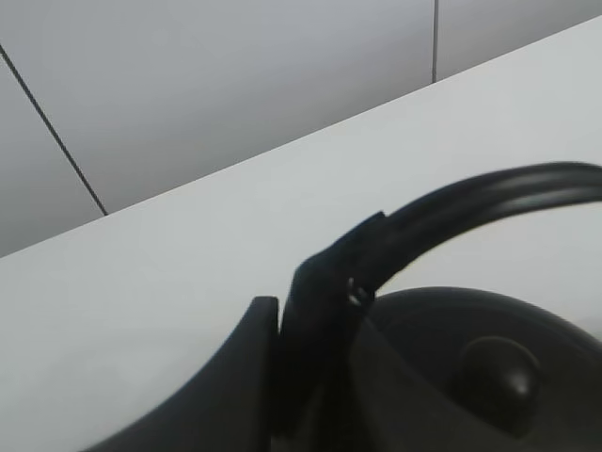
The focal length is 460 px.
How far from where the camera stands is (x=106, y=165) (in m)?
0.454

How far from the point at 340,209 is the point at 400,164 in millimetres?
67

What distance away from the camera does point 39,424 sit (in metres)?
0.275

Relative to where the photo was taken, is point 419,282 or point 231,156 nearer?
point 419,282

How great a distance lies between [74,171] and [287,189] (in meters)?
0.212

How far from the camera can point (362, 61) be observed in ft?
1.649

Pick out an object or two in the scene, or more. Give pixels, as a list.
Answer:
- kettle handle (470, 193)
- kettle lid (499, 377)

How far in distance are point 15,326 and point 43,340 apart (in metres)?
0.033

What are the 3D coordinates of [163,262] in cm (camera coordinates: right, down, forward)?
(-10.3, 4.3, 35.3)

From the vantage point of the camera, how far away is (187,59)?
1.402 feet

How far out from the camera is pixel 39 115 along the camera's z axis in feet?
1.322

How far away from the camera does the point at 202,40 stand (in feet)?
1.387

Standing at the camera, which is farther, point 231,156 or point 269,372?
point 231,156

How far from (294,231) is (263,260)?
0.033 metres

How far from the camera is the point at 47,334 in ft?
1.061

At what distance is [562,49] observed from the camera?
0.455 metres

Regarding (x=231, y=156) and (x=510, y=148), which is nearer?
(x=510, y=148)

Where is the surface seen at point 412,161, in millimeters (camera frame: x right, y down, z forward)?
(92, -36, 378)
